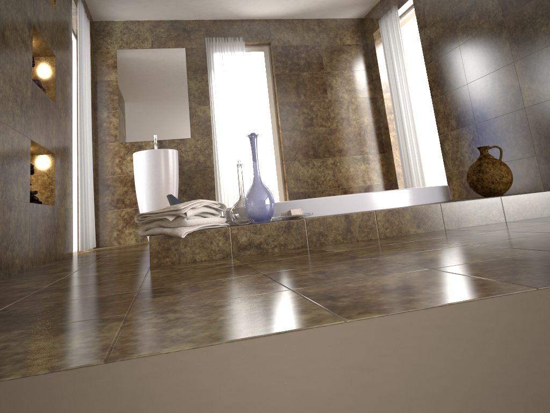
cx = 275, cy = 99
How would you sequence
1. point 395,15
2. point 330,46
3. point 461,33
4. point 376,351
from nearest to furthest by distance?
point 376,351 < point 461,33 < point 395,15 < point 330,46

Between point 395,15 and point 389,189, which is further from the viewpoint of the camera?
point 389,189

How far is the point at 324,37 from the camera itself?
590 centimetres

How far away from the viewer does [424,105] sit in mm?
5513

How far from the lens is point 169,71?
536 cm

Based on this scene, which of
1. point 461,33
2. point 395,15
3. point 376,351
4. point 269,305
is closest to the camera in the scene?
point 376,351

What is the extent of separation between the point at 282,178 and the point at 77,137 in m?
2.29

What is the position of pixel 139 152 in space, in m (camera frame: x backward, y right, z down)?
(-4.69, -1.37, 0.53)

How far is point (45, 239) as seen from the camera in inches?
113

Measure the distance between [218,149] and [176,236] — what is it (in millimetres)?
3375

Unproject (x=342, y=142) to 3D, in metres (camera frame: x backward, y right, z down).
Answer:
(-5.59, 0.81, 0.51)

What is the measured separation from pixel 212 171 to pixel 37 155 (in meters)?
2.24

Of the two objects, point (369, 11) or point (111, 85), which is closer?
point (111, 85)

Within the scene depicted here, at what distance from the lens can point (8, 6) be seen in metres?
2.39

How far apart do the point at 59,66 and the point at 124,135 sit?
1.70 m

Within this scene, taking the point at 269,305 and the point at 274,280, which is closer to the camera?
the point at 269,305

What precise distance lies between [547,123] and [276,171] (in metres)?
2.98

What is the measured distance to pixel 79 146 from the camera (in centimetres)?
395

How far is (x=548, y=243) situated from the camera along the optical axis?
130 cm

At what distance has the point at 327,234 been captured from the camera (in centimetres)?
205

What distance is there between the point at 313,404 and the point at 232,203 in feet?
15.7

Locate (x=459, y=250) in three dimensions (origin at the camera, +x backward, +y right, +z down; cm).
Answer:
(-135, 54, 44)

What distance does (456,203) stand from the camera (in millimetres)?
2220
